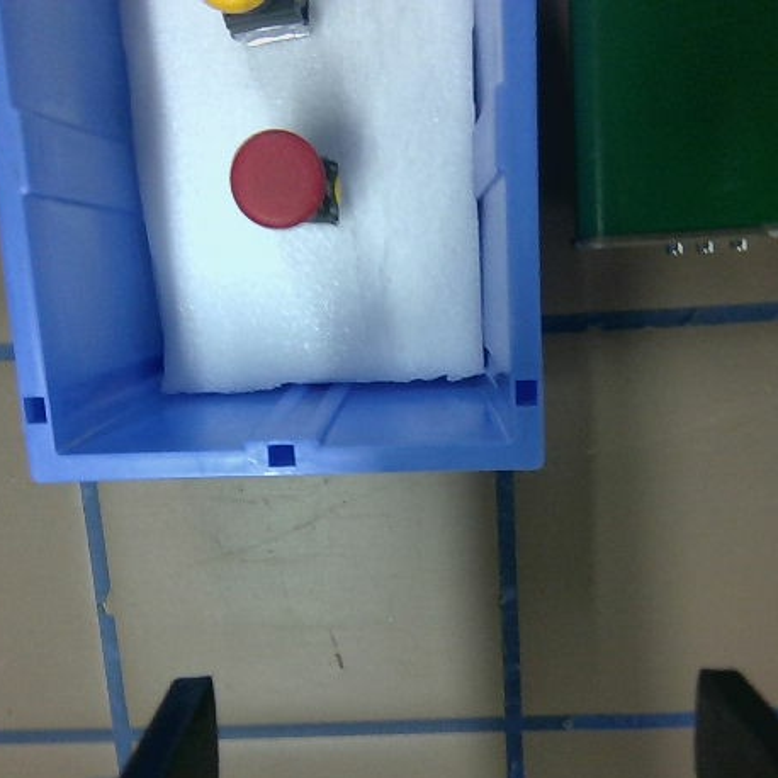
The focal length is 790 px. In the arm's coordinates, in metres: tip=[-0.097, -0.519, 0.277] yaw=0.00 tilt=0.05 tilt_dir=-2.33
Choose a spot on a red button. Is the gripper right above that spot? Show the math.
Red button: pixel (276, 177)
Where the gripper would land: (430, 437)
Gap right in the picture ≈ -0.061 m
Gap up in the picture ≈ 0.128 m
Picture right, in the arm's axes = (cos(yaw), sin(yaw)) = (cos(0.00), sin(0.00)) = (1.000, 0.000)
Picture up, in the arm's axes = (-sin(yaw), cos(yaw)) = (0.000, 1.000)
Move = gap right × picture right + gap up × picture up = -0.061 × (1.000, 0.000) + 0.128 × (0.000, 1.000) = (-0.061, 0.128) m
New position = tip + move = (-0.097, -0.519) + (-0.061, 0.128) = (-0.158, -0.391) m
Length of the move = √((-0.061)² + 0.128²) = 0.142 m
Lined up (within 0.02 m)? 0.142 ≥ 0.02, so no
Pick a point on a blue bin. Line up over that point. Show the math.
Blue bin: pixel (99, 417)
Where the gripper would land: (430, 437)
Gap right in the picture ≈ -0.147 m
Gap up in the picture ≈ 0.030 m
Picture right, in the arm's axes = (cos(yaw), sin(yaw)) = (cos(0.00), sin(0.00)) = (1.000, 0.000)
Picture up, in the arm's axes = (-sin(yaw), cos(yaw)) = (0.000, 1.000)
Move = gap right × picture right + gap up × picture up = -0.147 × (1.000, 0.000) + 0.030 × (0.000, 1.000) = (-0.147, 0.030) m
New position = tip + move = (-0.097, -0.519) + (-0.147, 0.030) = (-0.244, -0.489) m
Length of the move = √((-0.147)² + 0.030²) = 0.150 m
Lined up already (within 0.02 m)? 0.150 ≥ 0.02, so no
